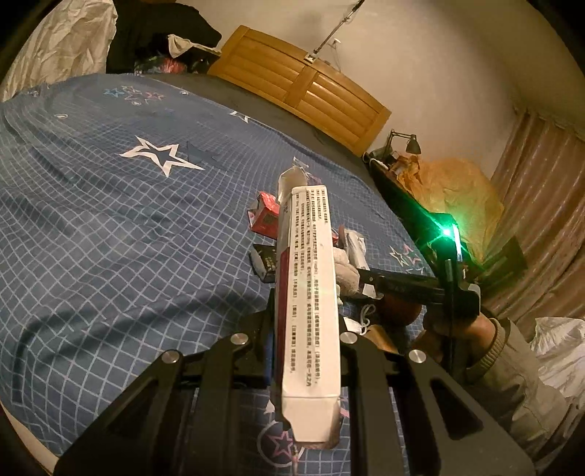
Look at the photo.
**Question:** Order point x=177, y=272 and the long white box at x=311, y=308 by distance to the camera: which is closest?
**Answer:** The long white box at x=311, y=308

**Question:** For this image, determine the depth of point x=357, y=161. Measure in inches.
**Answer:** Approx. 61.9 inches

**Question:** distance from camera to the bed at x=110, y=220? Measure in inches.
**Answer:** Approx. 6.5 inches

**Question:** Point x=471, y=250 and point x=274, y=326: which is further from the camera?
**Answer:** Point x=471, y=250

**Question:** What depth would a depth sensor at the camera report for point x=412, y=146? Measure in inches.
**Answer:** Approx. 56.8 inches

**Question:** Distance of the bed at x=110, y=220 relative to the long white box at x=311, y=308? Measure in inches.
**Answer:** Approx. 8.3 inches

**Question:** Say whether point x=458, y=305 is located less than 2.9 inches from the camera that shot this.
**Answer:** Nope

